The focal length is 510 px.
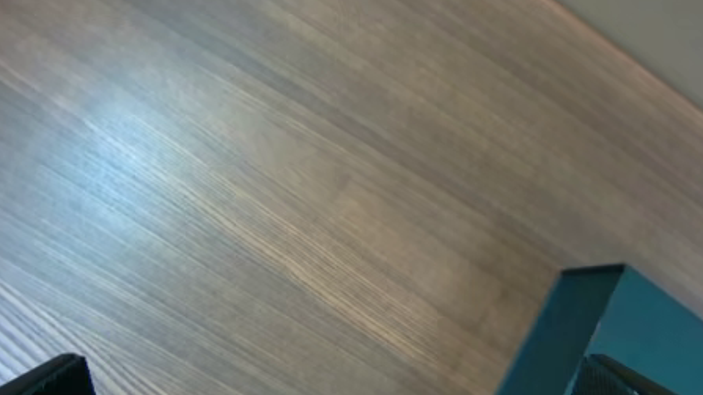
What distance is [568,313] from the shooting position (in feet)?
1.357

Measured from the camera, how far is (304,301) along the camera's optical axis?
40.7 centimetres

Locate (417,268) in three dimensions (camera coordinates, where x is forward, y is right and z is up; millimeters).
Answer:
(434, 55, -60)

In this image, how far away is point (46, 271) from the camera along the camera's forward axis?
371 millimetres

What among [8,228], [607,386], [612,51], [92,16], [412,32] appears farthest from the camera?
[612,51]

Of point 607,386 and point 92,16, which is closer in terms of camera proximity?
point 607,386

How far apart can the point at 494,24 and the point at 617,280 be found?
26.6 cm

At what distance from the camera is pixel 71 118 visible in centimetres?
39.7

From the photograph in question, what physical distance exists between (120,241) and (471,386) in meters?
0.304

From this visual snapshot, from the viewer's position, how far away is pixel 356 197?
1.427 feet

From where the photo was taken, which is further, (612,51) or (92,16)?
(612,51)

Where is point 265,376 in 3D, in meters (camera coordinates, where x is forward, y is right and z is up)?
(0.390, -0.067, -0.138)

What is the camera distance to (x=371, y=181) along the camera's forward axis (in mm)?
441

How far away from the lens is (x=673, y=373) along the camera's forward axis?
0.374 m

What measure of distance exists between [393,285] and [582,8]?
0.340m

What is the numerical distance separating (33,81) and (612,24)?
53.1cm

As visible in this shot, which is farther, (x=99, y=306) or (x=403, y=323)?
(x=403, y=323)

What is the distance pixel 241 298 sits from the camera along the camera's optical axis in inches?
15.66

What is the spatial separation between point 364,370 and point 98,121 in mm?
291

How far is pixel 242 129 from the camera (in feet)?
1.396

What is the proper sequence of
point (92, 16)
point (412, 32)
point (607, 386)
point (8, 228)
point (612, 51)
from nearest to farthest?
point (607, 386)
point (8, 228)
point (92, 16)
point (412, 32)
point (612, 51)

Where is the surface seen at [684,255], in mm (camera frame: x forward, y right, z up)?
(494, 319, -56)

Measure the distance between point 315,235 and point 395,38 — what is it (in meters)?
0.199
